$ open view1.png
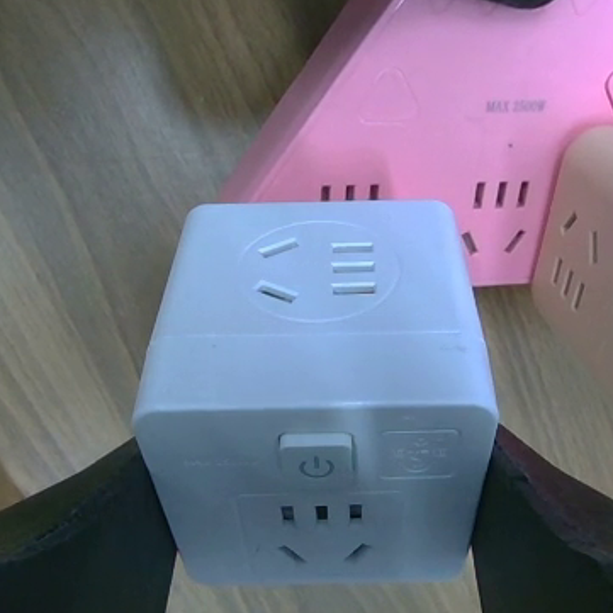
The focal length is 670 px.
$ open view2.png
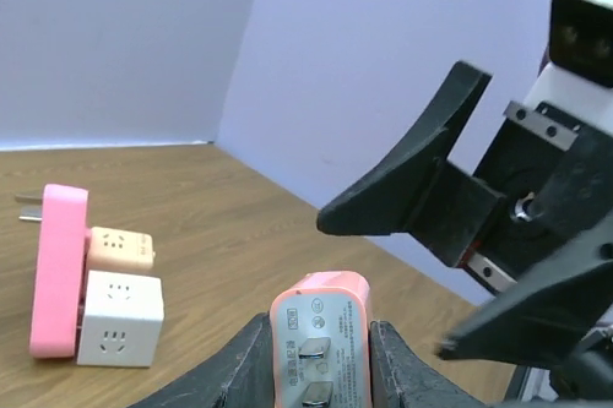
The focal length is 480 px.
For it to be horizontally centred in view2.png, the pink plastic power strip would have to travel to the right.
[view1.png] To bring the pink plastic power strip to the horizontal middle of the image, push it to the left.
